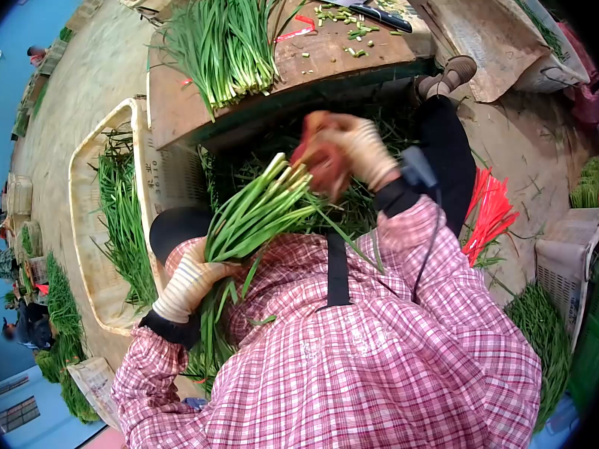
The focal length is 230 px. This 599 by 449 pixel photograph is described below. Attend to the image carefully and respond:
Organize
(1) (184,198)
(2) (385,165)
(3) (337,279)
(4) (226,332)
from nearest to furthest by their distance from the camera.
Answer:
(2) (385,165) → (3) (337,279) → (4) (226,332) → (1) (184,198)

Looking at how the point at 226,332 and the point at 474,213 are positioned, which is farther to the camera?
the point at 474,213

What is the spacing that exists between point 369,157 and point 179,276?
12.57 inches

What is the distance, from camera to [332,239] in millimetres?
426

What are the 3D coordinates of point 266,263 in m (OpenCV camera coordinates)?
(-0.061, 0.074, 0.428)

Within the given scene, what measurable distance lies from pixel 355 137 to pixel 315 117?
0.08 meters

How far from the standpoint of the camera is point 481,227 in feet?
2.02

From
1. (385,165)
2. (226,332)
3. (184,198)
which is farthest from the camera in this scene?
(184,198)

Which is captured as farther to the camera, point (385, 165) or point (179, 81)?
point (179, 81)

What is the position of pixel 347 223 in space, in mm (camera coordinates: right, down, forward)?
(128, -3, 604)

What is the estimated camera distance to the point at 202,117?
35.8 cm

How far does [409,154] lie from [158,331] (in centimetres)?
43.8

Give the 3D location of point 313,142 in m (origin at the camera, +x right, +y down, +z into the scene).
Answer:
(0.025, -0.134, 0.359)

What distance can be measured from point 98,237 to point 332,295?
87.9 cm

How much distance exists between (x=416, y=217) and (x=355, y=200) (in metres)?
0.27

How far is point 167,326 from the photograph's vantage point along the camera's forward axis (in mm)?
259

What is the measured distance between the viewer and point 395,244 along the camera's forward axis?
1.054 feet

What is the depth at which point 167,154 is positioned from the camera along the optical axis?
581 millimetres

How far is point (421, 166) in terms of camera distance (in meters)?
0.29

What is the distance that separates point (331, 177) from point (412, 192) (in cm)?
13.1

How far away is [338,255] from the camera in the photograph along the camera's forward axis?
38.5 cm

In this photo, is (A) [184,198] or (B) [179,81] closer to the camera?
(B) [179,81]

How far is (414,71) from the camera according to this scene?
1.377 ft
